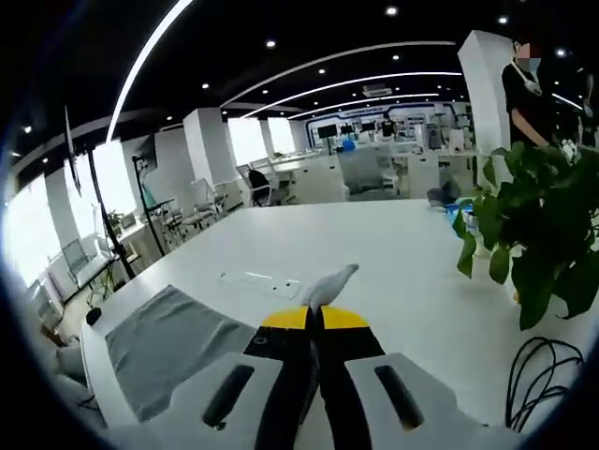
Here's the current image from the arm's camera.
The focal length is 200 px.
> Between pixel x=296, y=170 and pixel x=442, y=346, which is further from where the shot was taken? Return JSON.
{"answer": "pixel x=296, y=170"}
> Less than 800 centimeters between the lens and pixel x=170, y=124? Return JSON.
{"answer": true}
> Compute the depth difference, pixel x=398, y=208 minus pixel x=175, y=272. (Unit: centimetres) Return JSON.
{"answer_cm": 14.5}
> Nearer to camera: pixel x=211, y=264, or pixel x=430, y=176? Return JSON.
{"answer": "pixel x=211, y=264"}
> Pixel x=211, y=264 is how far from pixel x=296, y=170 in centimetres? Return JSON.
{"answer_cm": 246.9}
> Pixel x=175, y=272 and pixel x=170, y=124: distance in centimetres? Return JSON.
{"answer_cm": 528.3}
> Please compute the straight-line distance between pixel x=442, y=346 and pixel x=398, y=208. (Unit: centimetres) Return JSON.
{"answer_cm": 60.4}
